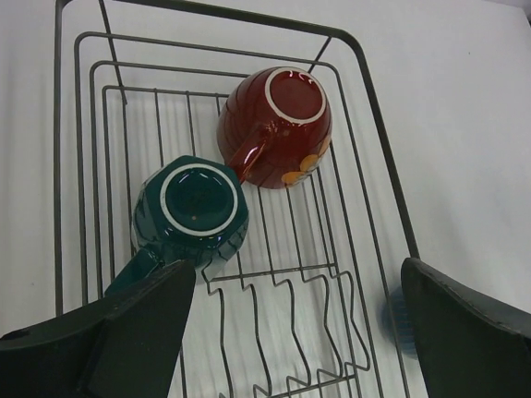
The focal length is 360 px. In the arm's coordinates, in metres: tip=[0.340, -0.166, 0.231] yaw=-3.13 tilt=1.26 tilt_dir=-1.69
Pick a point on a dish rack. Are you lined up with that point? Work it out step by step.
Dish rack: at (277, 365)
Spot straight below the gripper: (213, 317)
Offset right in the image ≈ 0.064 m
Offset up in the image ≈ -0.042 m
Image right, in the arm's axes = (cos(yaw), sin(yaw)) = (cos(-3.13), sin(-3.13)) = (-1.000, -0.012)
Image up, in the arm's axes = (-sin(yaw), cos(yaw)) = (0.012, -1.000)
Move = offset right × image right + offset up × image up = 0.064 × (-1.000, -0.012) + (-0.042) × (0.012, -1.000) = (-0.065, 0.041) m
New position = tip + move = (0.340, -0.166) + (-0.065, 0.041) = (0.275, -0.125) m
Distance to move = √((-0.065)² + 0.041²) = 0.077 m
Lined up (within 0.02 m)? 0.077 ≥ 0.02, so no
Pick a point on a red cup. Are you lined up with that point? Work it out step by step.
Red cup: at (275, 119)
Spot straight below the gripper: (213, 317)
Offset right in the image ≈ 0.021 m
Offset up in the image ≈ 0.149 m
Image right, in the arm's axes = (cos(yaw), sin(yaw)) = (cos(-3.13), sin(-3.13)) = (-1.000, -0.012)
Image up, in the arm's axes = (-sin(yaw), cos(yaw)) = (0.012, -1.000)
Move = offset right × image right + offset up × image up = 0.021 × (-1.000, -0.012) + 0.149 × (0.012, -1.000) = (-0.019, -0.149) m
New position = tip + move = (0.340, -0.166) + (-0.019, -0.149) = (0.321, -0.315) m
Distance to move = √((-0.019)² + (-0.149)²) = 0.150 m
Lined up (within 0.02 m)? 0.150 ≥ 0.02, so no
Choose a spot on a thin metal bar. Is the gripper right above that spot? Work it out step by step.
Thin metal bar: at (114, 50)
Spot straight below the gripper: (213, 317)
Offset right in the image ≈ -0.124 m
Offset up in the image ≈ 0.248 m
Image right, in the arm's axes = (cos(yaw), sin(yaw)) = (cos(-3.13), sin(-3.13)) = (-1.000, -0.012)
Image up, in the arm's axes = (-sin(yaw), cos(yaw)) = (0.012, -1.000)
Move = offset right × image right + offset up × image up = -0.124 × (-1.000, -0.012) + 0.248 × (0.012, -1.000) = (0.127, -0.247) m
New position = tip + move = (0.340, -0.166) + (0.127, -0.247) = (0.467, -0.413) m
Distance to move = √(0.127² + (-0.247)²) = 0.278 m
Lined up (within 0.02 m)? 0.278 ≥ 0.02, so no
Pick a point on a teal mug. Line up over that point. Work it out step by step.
Teal mug: at (191, 210)
Spot straight below the gripper: (213, 317)
Offset right in the image ≈ -0.039 m
Offset up in the image ≈ 0.048 m
Image right, in the arm's axes = (cos(yaw), sin(yaw)) = (cos(-3.13), sin(-3.13)) = (-1.000, -0.012)
Image up, in the arm's axes = (-sin(yaw), cos(yaw)) = (0.012, -1.000)
Move = offset right × image right + offset up × image up = -0.039 × (-1.000, -0.012) + 0.048 × (0.012, -1.000) = (0.040, -0.048) m
New position = tip + move = (0.340, -0.166) + (0.040, -0.048) = (0.380, -0.214) m
Distance to move = √(0.040² + (-0.048)²) = 0.062 m
Lined up before moving (within 0.02 m)? 0.062 ≥ 0.02, so no
